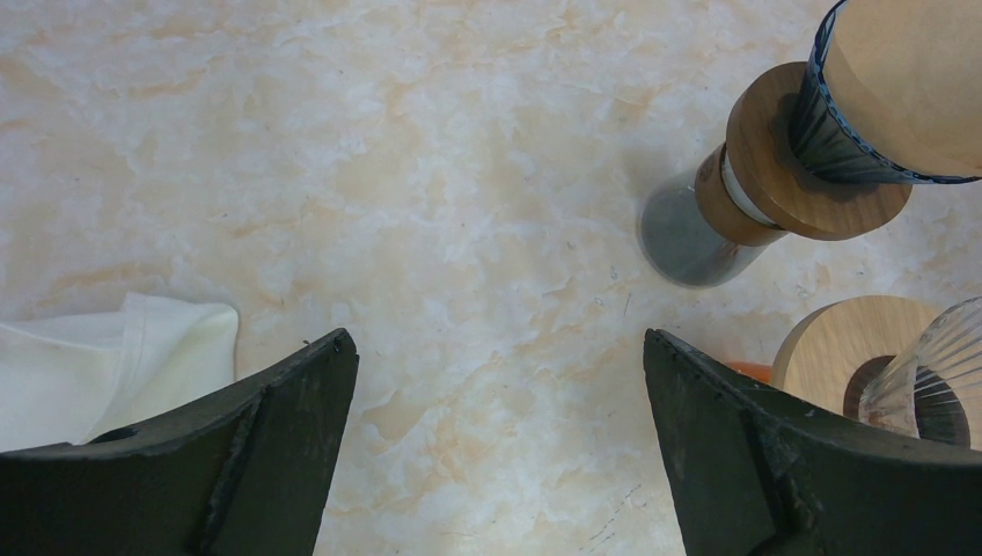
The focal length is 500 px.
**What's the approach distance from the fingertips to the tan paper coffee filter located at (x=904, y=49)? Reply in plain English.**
Projected onto the approach axis, the distance from the fingertips to the tan paper coffee filter located at (x=904, y=49) comes to 0.090 meters.

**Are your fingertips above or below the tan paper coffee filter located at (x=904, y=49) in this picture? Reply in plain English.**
The fingertips appear below the tan paper coffee filter located at (x=904, y=49) in the picture.

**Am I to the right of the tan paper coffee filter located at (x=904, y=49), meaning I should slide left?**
No

